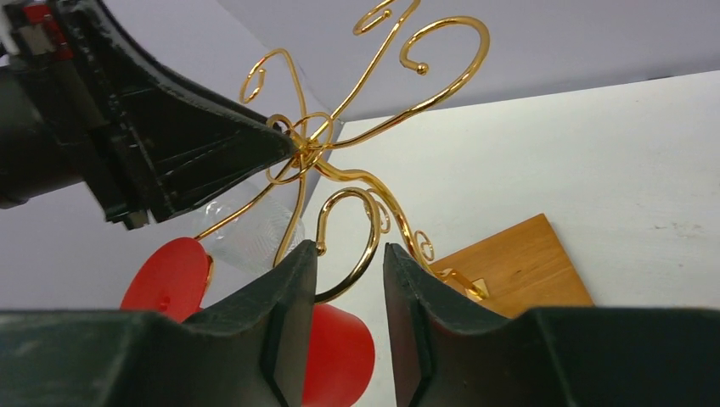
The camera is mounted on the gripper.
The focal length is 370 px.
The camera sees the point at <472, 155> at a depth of 56.9 cm.
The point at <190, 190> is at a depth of 19.2 cm.
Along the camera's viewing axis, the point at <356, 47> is 61.7 cm out.
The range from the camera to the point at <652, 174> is 40.1 cm.
